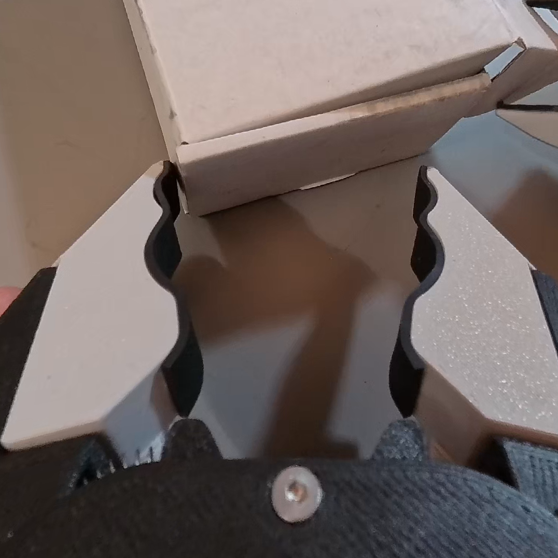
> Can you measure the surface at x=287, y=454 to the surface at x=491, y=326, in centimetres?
9.5 centimeters.
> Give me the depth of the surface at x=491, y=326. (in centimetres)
7.7 centimeters.
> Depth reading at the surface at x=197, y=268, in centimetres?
15.8 centimeters.
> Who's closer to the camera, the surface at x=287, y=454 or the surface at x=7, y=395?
The surface at x=7, y=395.
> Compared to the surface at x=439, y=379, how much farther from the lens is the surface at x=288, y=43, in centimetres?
4.2 centimeters.
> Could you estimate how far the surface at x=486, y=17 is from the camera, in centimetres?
11.4 centimeters.
